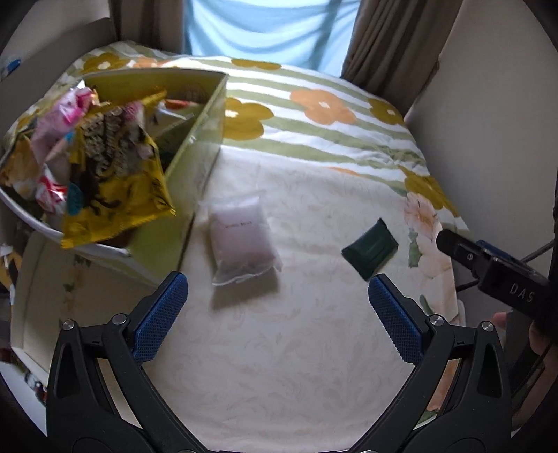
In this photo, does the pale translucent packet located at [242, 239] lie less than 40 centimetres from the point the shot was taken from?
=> yes
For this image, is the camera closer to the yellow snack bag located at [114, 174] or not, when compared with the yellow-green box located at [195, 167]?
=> yes
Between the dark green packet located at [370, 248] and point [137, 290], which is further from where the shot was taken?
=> The more distant is the dark green packet located at [370, 248].
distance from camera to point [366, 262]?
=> The camera is 26.7 centimetres from point [366, 262].
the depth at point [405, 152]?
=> 75.7 centimetres from the camera.
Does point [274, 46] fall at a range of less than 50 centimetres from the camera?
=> no
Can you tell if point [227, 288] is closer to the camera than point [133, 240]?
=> no
